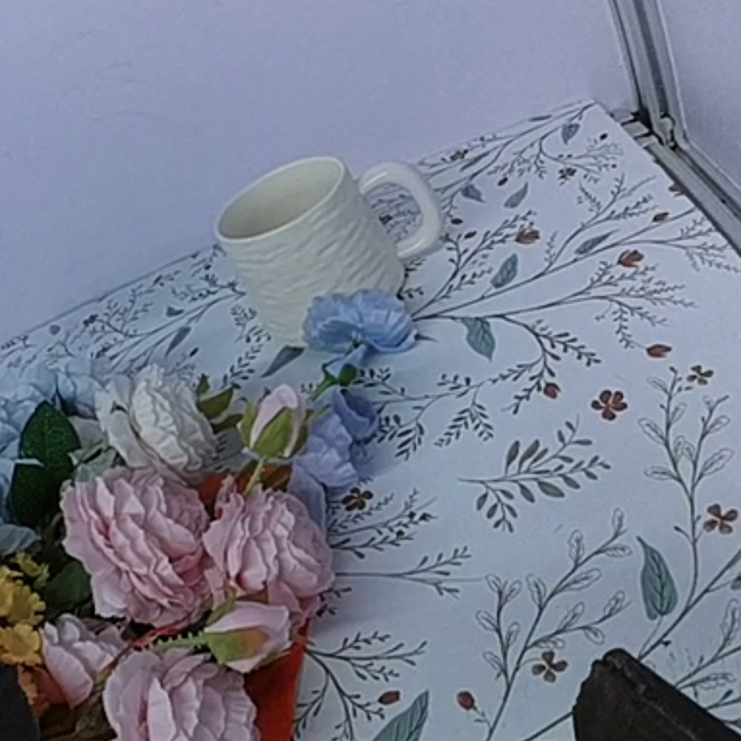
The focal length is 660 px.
Suppose the arm on whichever side of the frame is closer handles the flowers at <169, 544>. Is that the left-side arm?
[A] yes
[B] no
[A]
Dragging the mouse pointer from the cream mug to the flowers at <169, 544> in this image, which way would it move, left or right?
[A] right
[B] left
[B]
